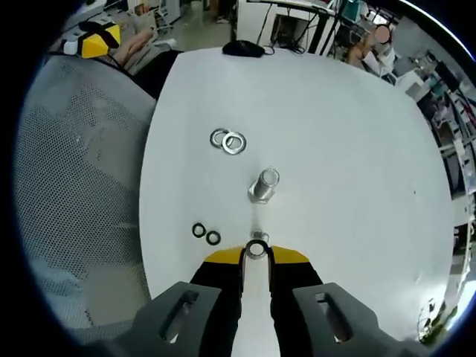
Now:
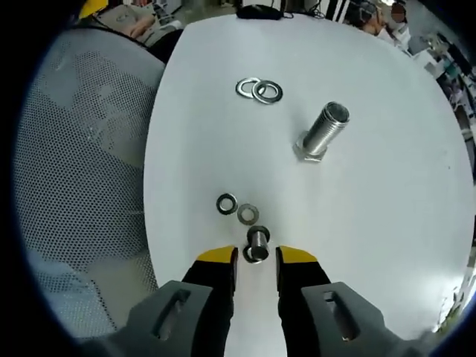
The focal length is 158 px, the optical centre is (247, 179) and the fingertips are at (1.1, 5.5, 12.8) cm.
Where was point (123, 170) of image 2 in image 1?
[111, 184]
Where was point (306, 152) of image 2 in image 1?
[256, 197]
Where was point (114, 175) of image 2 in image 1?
[104, 188]
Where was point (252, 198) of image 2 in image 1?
[217, 227]
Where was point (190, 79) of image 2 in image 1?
[175, 122]
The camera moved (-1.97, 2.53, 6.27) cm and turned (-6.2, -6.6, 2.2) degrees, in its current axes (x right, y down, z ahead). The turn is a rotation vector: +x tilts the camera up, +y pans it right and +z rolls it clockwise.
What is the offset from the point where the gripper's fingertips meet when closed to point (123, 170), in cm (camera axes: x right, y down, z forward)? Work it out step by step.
Match in image 1: (111, 184)
Lens distortion: too large to triangulate
Depth ≈ 16.0 cm
Right of the camera ≈ -16.5 cm
Down from the camera ≈ -1.1 cm
Offset = (right, down, depth) - fingertips = (-16.5, -1.1, 16.0) - (1.1, 5.5, 12.8) = (-17.6, -6.6, 3.2) cm
Would the fingertips close on that exact spot? no
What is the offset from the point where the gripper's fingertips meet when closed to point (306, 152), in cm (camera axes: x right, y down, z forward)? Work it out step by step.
Match in image 1: (256, 197)
Lens distortion: too large to triangulate
Depth ≈ 14.3 cm
Right of the camera ≈ 5.6 cm
Down from the camera ≈ -2.6 cm
Offset = (right, down, depth) - fingertips = (5.6, -2.6, 14.3) - (1.1, 5.5, 12.8) = (4.5, -8.1, 1.5) cm
Would the fingertips close on that exact spot? no
